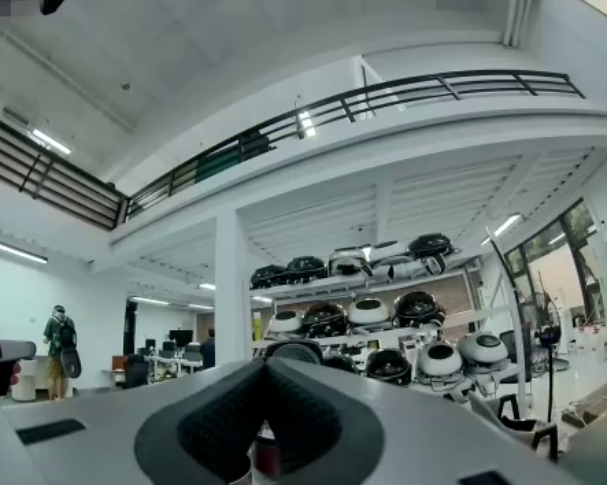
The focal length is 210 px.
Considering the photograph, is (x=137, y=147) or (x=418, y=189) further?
(x=137, y=147)

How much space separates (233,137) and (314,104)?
1163mm

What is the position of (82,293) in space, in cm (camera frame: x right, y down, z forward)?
(-429.2, 94.7, 259.8)

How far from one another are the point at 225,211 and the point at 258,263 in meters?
1.97

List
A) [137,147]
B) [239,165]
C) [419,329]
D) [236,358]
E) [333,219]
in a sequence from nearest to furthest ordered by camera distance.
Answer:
[419,329]
[236,358]
[239,165]
[333,219]
[137,147]

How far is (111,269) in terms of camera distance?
11.070 ft

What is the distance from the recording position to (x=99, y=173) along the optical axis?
388.0 cm

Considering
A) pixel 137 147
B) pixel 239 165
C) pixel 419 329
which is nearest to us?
pixel 419 329

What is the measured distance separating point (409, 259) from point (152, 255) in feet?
12.63

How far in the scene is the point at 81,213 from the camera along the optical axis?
2.14 m

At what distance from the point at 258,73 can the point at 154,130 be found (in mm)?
2489

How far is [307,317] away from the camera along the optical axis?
1.56 meters

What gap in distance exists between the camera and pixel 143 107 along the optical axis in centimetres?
321.0

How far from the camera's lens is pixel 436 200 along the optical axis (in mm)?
2766

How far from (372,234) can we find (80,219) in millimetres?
4765

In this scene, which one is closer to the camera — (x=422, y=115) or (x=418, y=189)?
(x=422, y=115)

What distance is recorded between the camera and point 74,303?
7.798 feet

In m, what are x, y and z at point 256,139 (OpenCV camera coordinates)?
(-0.567, -1.359, 2.519)

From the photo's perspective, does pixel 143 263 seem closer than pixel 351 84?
Yes

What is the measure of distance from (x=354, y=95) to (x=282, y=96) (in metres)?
2.65

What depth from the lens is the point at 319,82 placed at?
13.176ft

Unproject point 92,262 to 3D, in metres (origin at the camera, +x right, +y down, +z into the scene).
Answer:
(-4.240, 0.323, 2.879)

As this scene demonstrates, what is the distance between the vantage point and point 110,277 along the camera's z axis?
3.29 metres
